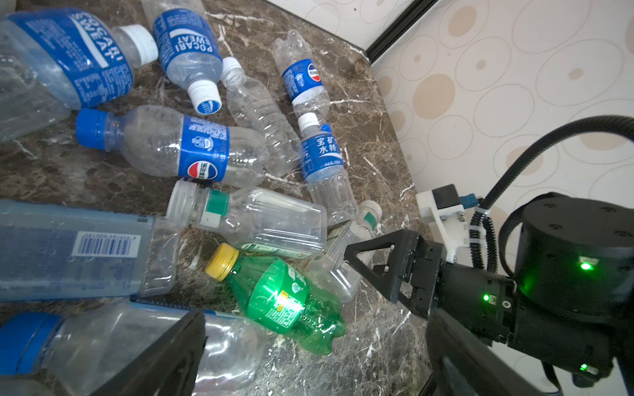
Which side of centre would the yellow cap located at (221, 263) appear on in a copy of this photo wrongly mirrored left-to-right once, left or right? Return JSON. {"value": "right"}
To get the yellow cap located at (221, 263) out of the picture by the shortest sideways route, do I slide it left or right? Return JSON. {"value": "left"}
